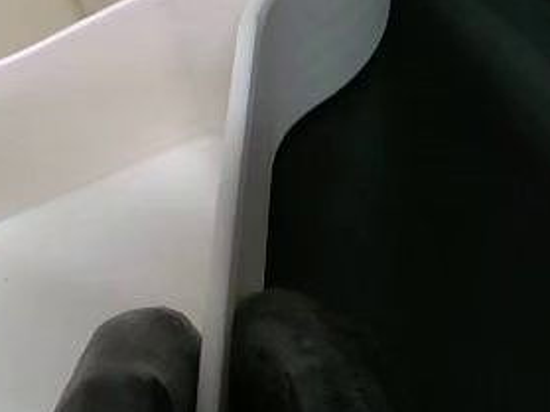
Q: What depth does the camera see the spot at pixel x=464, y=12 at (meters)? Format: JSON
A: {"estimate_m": 0.16}
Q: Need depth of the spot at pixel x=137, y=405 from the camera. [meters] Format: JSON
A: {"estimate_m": 0.07}
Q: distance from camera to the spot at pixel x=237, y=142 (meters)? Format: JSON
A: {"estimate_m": 0.11}
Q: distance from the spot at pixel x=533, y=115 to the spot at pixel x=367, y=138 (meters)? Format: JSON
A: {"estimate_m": 0.03}
